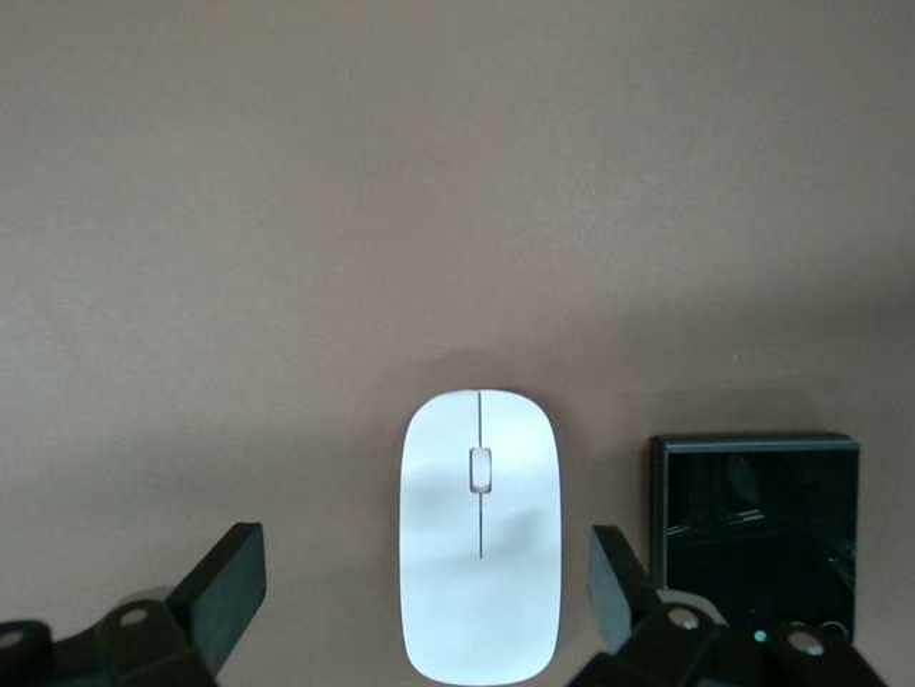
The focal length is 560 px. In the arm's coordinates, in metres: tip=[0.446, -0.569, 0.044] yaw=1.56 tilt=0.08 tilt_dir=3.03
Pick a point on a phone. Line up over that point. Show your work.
Phone: pixel (755, 527)
Where the gripper would land: (431, 531)
Gap right in the image: about 0.117 m
Gap up in the image: about -0.005 m
Image right, in the arm's axes = (cos(yaw), sin(yaw)) = (cos(1.56), sin(1.56)) = (0.011, 1.000)
Image up, in the arm's axes = (-sin(yaw), cos(yaw)) = (-1.000, 0.011)
Move = gap right * image right + gap up * image up = 0.117 * (0.011, 1.000) + (-0.005) * (-1.000, 0.011) = (0.006, 0.117) m
Target = tip + move = (0.446, -0.569) + (0.006, 0.117) = (0.452, -0.452) m
Length of the move = sqrt(0.006^2 + 0.117^2) = 0.117 m
Lined up before the move (within 0.02 m)? 0.117 >= 0.02, so no
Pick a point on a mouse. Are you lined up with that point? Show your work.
Mouse: pixel (478, 533)
Where the gripper would land: (431, 531)
Gap right in the image: about 0.016 m
Gap up in the image: about -0.001 m
Image right, in the arm's axes = (cos(yaw), sin(yaw)) = (cos(1.56), sin(1.56)) = (0.011, 1.000)
Image up, in the arm's axes = (-sin(yaw), cos(yaw)) = (-1.000, 0.011)
Move = gap right * image right + gap up * image up = 0.016 * (0.011, 1.000) + (-0.001) * (-1.000, 0.011) = (0.001, 0.016) m
Target = tip + move = (0.446, -0.569) + (0.001, 0.016) = (0.447, -0.553) m
Length of the move = sqrt(0.001^2 + 0.016^2) = 0.016 m
Lined up (within 0.02 m)? 0.016 < 0.02, so yes
